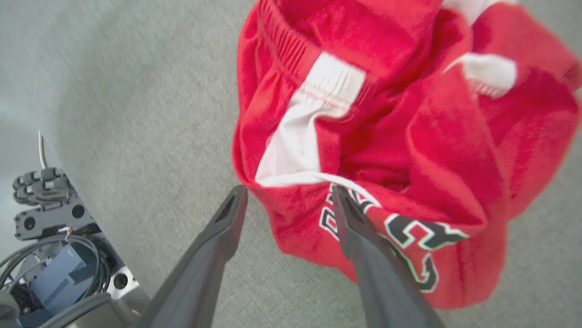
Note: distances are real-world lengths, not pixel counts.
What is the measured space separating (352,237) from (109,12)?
0.782 feet

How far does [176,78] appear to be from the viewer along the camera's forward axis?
0.537 ft

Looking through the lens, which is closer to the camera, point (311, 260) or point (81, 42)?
point (311, 260)

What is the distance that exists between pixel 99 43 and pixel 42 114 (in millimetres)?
88

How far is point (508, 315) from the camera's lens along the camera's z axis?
0.120m

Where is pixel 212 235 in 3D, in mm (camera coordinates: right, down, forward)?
(-27, 25, 79)

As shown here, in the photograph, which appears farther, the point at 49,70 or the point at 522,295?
the point at 49,70

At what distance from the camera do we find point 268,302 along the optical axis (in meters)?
0.146

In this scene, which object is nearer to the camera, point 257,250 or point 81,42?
point 257,250

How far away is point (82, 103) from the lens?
180 mm

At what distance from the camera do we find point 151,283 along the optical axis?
0.562 feet

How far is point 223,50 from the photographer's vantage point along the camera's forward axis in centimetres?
15.7

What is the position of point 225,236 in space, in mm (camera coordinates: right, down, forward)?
(-23, 26, 81)

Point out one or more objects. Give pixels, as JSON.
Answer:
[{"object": "waistband", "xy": [291, 50]}, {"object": "lettering", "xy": [408, 232]}]

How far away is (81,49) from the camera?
0.176 m

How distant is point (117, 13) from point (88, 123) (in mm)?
91

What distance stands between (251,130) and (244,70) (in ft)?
0.153

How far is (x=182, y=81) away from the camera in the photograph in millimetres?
163
